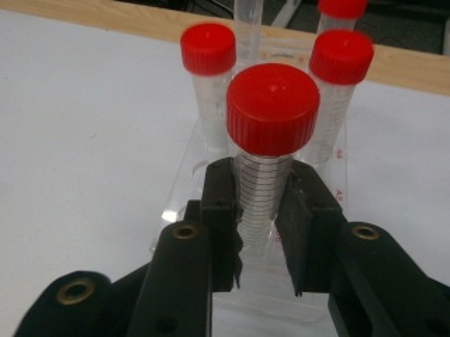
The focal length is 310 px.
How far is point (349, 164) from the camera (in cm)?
23.3
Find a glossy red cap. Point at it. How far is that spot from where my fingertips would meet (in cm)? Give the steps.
Where the fingertips would meet: pixel (251, 186), depth: about 11.2 cm
Glossy red cap: pixel (342, 54), depth: about 10.4 cm
Ahead = object depth - fingertip depth = 10.4 - 11.2 = -0.8 cm
Right of the fingertips: about 3.0 cm
Down from the fingertips: about -4.5 cm
Distance = sqrt(ahead^2 + right^2 + down^2) = sqrt((-0.8)^2 + 3.0^2 + (-4.5)^2) = 5.5 cm
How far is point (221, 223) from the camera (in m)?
0.08
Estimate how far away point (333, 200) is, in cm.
7.7
